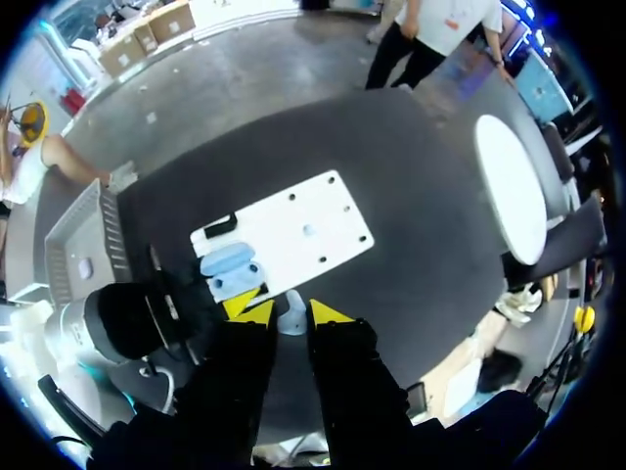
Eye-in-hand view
**Question:** Out of the open case at column 230, row 267 and the spot at column 414, row 227, which is closer in? Reply in plain English.
**Answer:** Looking at the open case at column 230, row 267 and the spot at column 414, row 227, the camera sits closer to the open case at column 230, row 267.

**Question:** Out of the spot at column 238, row 268 and the spot at column 430, row 314, which is closer in? Reply in plain English.
**Answer:** Looking at the spot at column 238, row 268 and the spot at column 430, row 314, the camera sits closer to the spot at column 238, row 268.

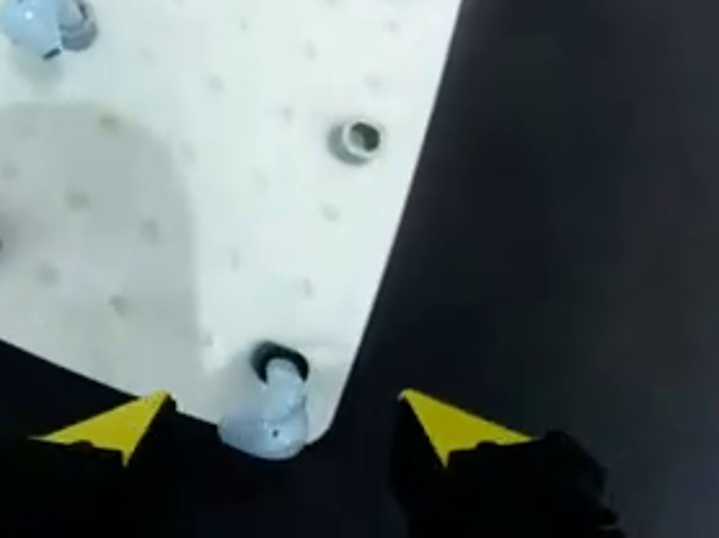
**Question:** Out of the spot at column 459, row 115 and the spot at column 3, row 433, which is closer in? Reply in plain English.
**Answer:** Looking at the spot at column 459, row 115 and the spot at column 3, row 433, the camera sits closer to the spot at column 3, row 433.

**Question:** Out of the spot at column 622, row 381 and the spot at column 347, row 262, which is closer in? Reply in plain English.
**Answer:** Looking at the spot at column 622, row 381 and the spot at column 347, row 262, the camera sits closer to the spot at column 347, row 262.

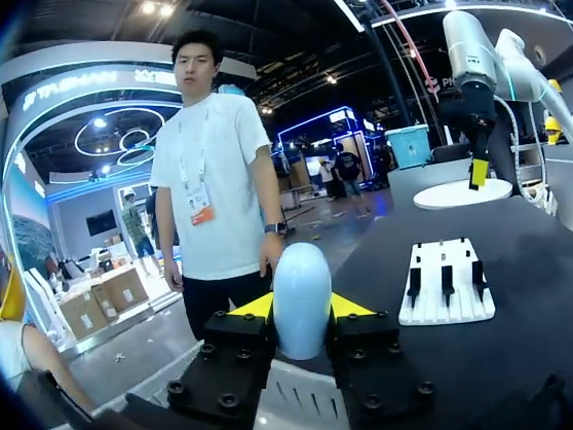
**Question:** Out of the case at column 302, row 300 and the spot at column 430, row 301, which is closer in? Reply in plain English.
**Answer:** Looking at the case at column 302, row 300 and the spot at column 430, row 301, the camera sits closer to the case at column 302, row 300.

**Question:** Out of the spot at column 394, row 122 and the spot at column 394, row 192, which is closer in? Reply in plain English.
**Answer:** Looking at the spot at column 394, row 122 and the spot at column 394, row 192, the camera sits closer to the spot at column 394, row 192.

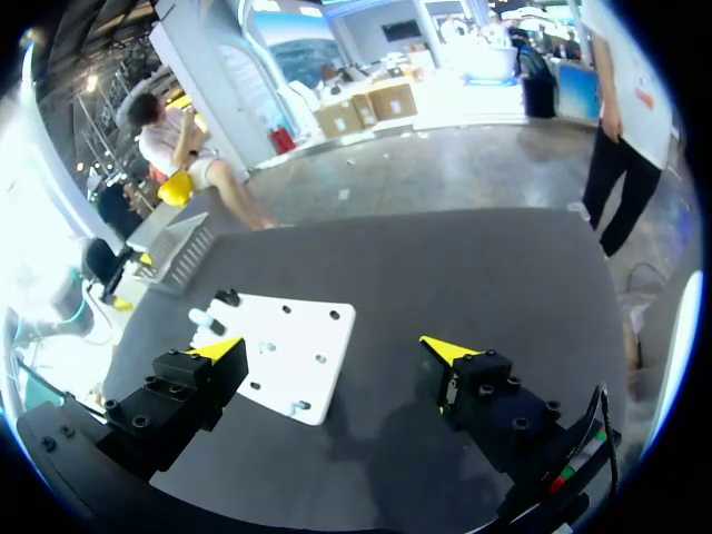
**Question:** Out of the board at column 299, row 367 and the basket at column 185, row 249, which is closer in? Reply in plain English.
**Answer:** Looking at the board at column 299, row 367 and the basket at column 185, row 249, the camera sits closer to the board.

**Question:** Out of the spot at column 300, row 157 and the spot at column 451, row 288, which is closer in? Reply in plain English.
**Answer:** Looking at the spot at column 300, row 157 and the spot at column 451, row 288, the camera sits closer to the spot at column 451, row 288.

